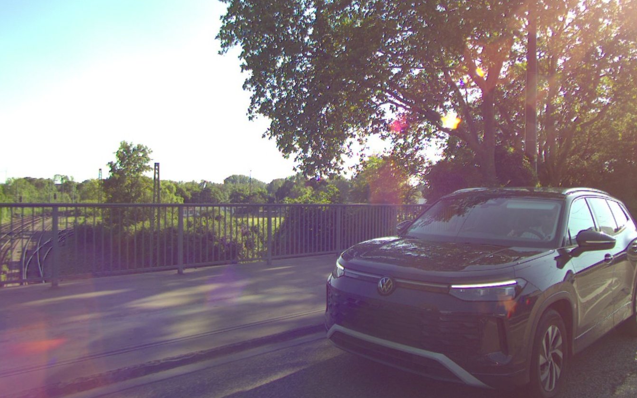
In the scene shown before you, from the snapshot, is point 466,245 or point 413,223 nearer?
point 466,245

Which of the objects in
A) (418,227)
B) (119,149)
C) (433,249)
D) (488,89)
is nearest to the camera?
(433,249)

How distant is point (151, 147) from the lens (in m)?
60.9

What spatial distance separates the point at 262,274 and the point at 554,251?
17.0 feet

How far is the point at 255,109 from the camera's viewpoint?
16665 millimetres

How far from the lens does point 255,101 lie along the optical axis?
17.0 meters

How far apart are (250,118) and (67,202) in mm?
10431

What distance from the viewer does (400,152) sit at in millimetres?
25895

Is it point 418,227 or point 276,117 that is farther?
point 276,117

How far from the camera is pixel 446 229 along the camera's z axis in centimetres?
518

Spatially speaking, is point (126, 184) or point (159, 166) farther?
point (126, 184)

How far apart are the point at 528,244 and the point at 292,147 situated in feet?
40.4

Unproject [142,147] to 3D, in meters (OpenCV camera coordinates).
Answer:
(-23.02, -6.51, 59.94)

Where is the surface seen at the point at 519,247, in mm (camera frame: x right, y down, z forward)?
(1603, 373, 3974)

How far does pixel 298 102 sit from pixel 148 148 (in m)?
49.1

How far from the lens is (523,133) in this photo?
25672 mm

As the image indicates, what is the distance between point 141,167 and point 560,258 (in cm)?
5954

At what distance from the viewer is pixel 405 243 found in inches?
177

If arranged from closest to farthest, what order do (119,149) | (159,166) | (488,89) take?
(488,89) < (159,166) < (119,149)

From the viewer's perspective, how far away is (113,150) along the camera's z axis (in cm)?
5943

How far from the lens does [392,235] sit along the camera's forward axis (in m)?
4.88

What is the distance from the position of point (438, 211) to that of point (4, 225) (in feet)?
18.3

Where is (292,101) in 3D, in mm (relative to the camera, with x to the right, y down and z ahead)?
(-904, -3225, 16317)
